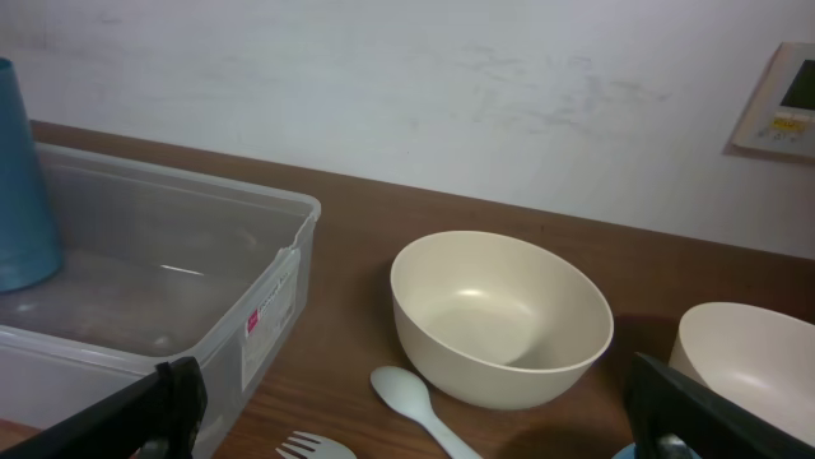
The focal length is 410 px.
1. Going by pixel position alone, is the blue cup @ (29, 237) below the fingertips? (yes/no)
no
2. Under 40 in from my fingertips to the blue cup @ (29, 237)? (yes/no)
yes
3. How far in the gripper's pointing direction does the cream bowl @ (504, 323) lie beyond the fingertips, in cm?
around 23.5 cm
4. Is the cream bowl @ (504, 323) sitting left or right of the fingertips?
right
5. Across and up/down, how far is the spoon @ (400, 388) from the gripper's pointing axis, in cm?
left 0.3 cm; down 15.4 cm
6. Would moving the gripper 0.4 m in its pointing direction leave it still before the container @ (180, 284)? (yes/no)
no
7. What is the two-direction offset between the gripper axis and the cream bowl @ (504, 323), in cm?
right 9.0 cm; down 16.4 cm
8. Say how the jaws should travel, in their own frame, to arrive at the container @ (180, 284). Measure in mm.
left 202 mm; down 128 mm; forward 240 mm
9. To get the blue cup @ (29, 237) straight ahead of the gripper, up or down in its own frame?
down
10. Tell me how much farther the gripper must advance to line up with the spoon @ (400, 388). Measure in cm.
around 14.8 cm
